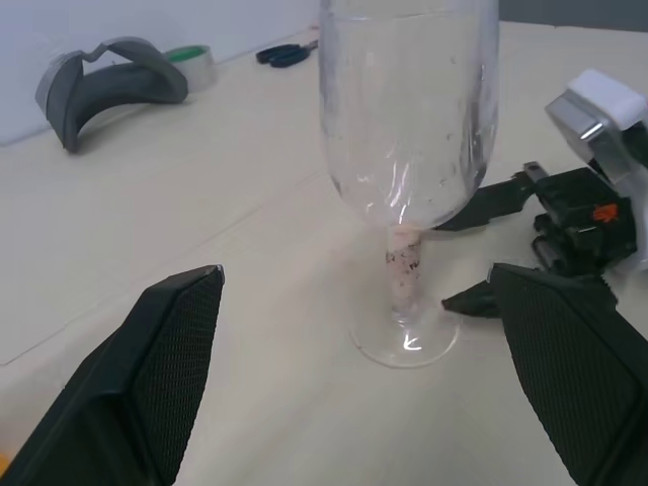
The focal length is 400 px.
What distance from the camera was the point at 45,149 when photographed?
1.588ft

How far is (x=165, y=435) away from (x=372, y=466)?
0.144m

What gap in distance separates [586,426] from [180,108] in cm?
57.0

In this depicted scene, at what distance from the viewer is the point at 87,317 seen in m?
0.273

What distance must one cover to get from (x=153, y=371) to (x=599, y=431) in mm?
73

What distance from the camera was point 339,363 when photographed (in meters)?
0.226

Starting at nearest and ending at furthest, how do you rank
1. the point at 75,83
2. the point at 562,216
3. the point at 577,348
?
the point at 577,348 → the point at 562,216 → the point at 75,83

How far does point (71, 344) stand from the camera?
0.849ft

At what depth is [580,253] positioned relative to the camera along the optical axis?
0.750 feet

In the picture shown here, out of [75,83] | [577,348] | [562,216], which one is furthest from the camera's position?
[75,83]

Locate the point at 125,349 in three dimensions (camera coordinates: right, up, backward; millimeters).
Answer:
(-31, -16, -62)

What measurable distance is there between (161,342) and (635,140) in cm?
21.0

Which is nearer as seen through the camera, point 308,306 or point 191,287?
point 191,287

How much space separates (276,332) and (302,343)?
18 mm

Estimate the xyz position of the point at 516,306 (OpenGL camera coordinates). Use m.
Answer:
(0.044, -0.014, -0.091)

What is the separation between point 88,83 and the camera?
47.8 cm

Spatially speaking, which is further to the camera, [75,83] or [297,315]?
[75,83]

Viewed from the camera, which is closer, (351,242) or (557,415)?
(557,415)

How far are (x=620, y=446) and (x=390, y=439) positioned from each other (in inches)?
5.77

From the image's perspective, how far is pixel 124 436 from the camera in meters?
0.059

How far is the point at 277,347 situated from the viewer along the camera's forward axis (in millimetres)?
238

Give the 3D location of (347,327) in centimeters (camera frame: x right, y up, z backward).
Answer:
(1.4, -4.9, -24.4)

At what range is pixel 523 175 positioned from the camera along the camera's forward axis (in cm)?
27.7
